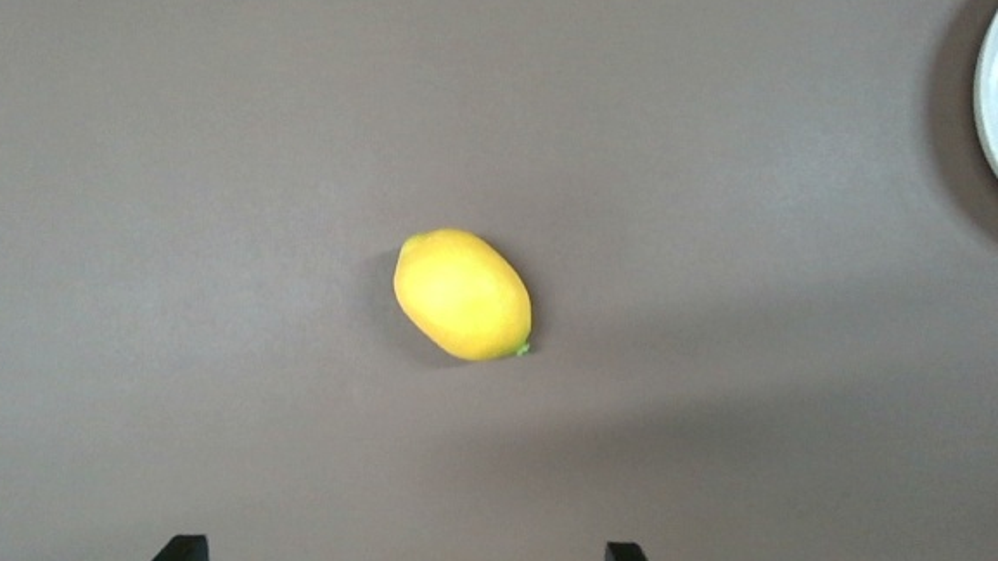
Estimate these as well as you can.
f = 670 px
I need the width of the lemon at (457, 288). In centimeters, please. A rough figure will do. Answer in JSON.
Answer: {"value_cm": 7}
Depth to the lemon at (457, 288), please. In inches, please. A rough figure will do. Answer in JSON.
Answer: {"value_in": 14}
